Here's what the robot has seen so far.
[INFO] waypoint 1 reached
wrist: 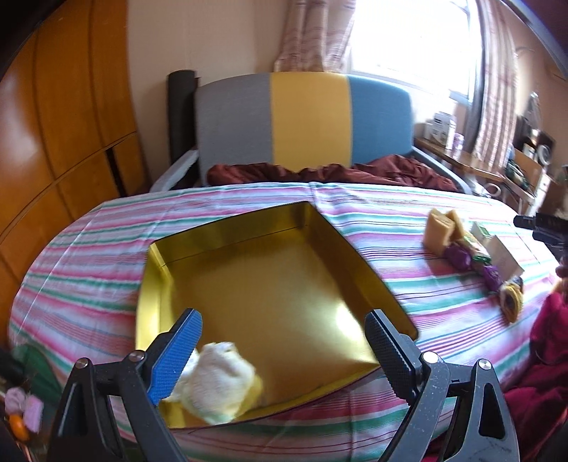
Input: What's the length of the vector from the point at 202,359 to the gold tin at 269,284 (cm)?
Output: 15.0 centimetres
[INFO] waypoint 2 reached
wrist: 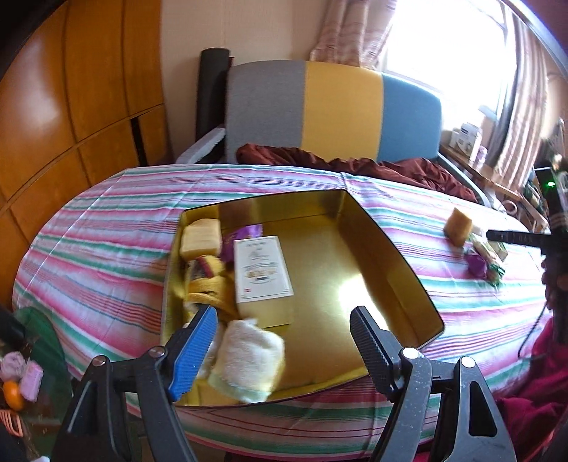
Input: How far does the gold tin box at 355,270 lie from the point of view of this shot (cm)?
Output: 29.8 centimetres
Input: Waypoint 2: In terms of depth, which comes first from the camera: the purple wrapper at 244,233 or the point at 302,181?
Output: The purple wrapper at 244,233
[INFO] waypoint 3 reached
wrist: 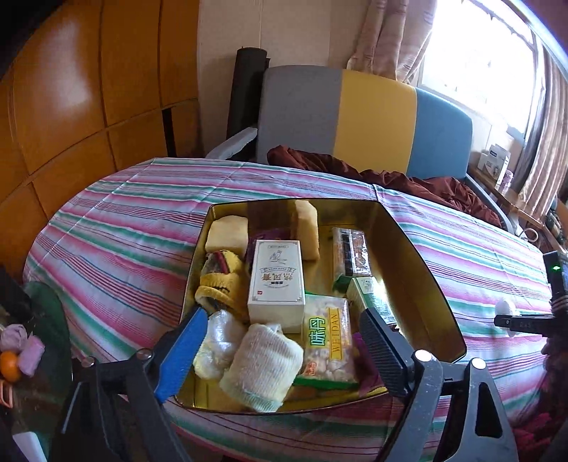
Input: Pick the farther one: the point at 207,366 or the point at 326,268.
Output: The point at 326,268
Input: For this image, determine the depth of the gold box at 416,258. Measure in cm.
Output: 25.0 centimetres
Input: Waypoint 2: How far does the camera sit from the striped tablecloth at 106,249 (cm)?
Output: 31.9 centimetres
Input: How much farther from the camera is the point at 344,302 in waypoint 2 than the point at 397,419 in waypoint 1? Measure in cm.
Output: 11.3 centimetres
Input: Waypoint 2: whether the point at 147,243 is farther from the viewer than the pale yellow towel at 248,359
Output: Yes
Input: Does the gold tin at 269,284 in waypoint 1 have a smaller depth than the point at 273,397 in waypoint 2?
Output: No
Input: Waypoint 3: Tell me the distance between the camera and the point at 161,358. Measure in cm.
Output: 6.6 centimetres
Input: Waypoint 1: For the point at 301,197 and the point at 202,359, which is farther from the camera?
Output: The point at 301,197
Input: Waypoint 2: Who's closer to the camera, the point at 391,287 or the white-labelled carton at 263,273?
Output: The white-labelled carton at 263,273
